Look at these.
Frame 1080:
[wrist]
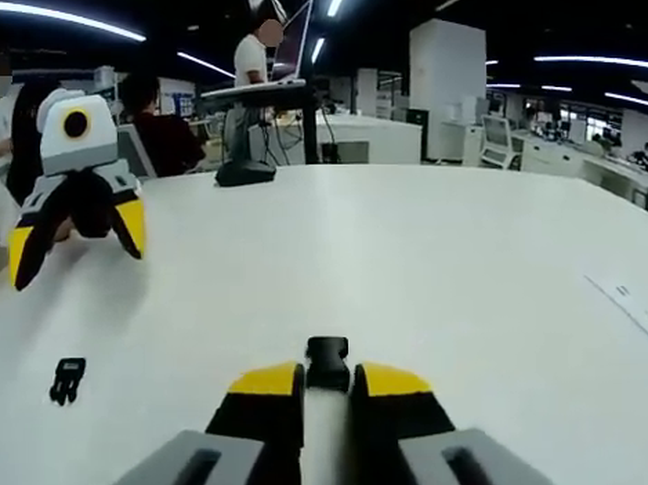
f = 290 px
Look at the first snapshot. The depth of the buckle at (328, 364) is 4.8 in.
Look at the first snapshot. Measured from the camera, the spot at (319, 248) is 9.6 in away.
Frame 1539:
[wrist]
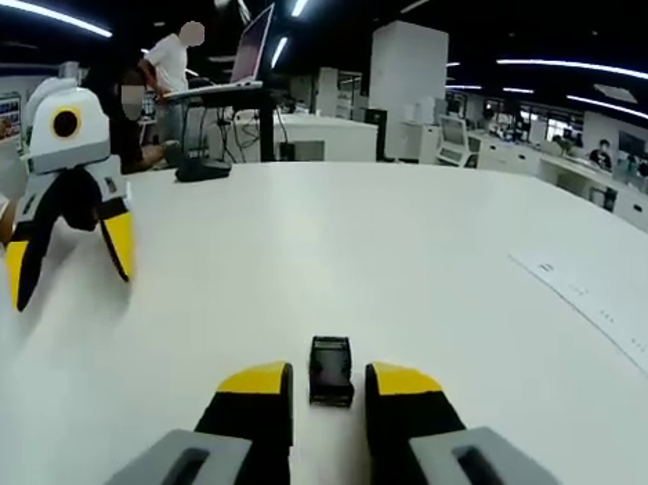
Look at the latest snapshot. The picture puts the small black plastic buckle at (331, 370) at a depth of 4.9 in.
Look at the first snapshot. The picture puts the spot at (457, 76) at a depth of 147.1 in.
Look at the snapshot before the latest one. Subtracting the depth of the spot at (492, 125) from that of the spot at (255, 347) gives -99.4 in.
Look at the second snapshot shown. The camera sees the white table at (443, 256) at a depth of 9.6 in.
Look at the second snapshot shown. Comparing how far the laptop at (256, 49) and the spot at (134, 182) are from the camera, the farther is the laptop at (256, 49).
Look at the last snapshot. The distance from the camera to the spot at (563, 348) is 5.2 in.
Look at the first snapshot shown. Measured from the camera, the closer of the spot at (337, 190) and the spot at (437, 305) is the spot at (437, 305).
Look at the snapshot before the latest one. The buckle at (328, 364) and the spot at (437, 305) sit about 3.3 in from each other.
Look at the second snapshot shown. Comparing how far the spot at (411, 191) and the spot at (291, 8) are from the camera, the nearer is the spot at (411, 191).
